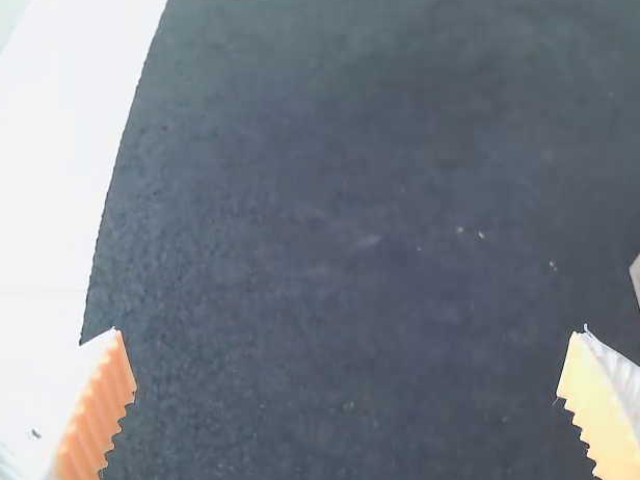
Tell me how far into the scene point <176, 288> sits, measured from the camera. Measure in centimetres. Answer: 41.4 cm
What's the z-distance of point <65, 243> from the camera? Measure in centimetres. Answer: 45.8 cm
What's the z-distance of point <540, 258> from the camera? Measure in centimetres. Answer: 40.8 cm
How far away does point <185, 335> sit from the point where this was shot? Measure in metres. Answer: 0.393 m
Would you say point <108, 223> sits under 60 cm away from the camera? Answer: yes
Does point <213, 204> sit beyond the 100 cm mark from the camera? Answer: no
